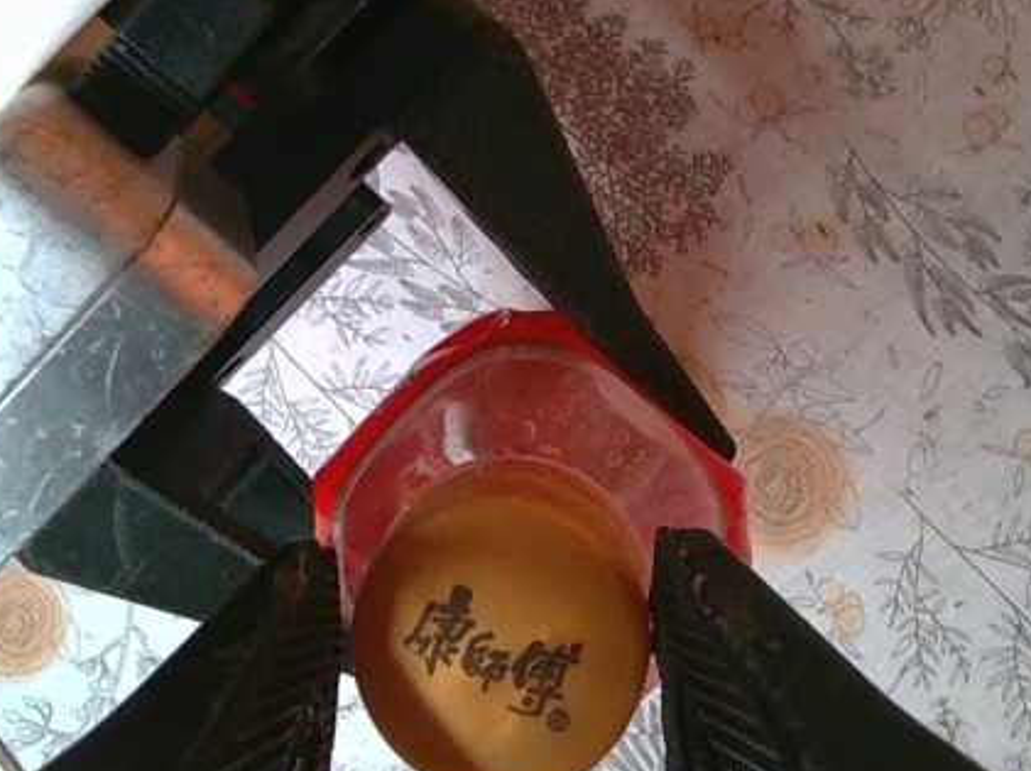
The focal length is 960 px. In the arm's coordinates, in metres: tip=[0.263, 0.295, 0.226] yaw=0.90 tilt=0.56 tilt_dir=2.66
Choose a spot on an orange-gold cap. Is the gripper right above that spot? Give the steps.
Orange-gold cap: pixel (503, 644)
Spot straight below the gripper: (496, 580)
Offset right in the picture ~ 0.002 m
Offset up in the picture ~ -0.004 m
Picture right, in the arm's axes = (cos(yaw), sin(yaw)) = (cos(0.90), sin(0.90)) = (0.622, 0.783)
Picture up, in the arm's axes = (-sin(yaw), cos(yaw)) = (-0.783, 0.622)
Move = offset right * picture right + offset up * picture up = 0.002 * (0.622, 0.783) + (-0.004) * (-0.783, 0.622) = (0.004, -0.001) m
New position = tip + move = (0.263, 0.295) + (0.004, -0.001) = (0.267, 0.294) m
Length of the move = sqrt(0.004**2 + (-0.001)**2) = 0.004 m
Lined up (within 0.02 m)? 0.004 < 0.02, so yes
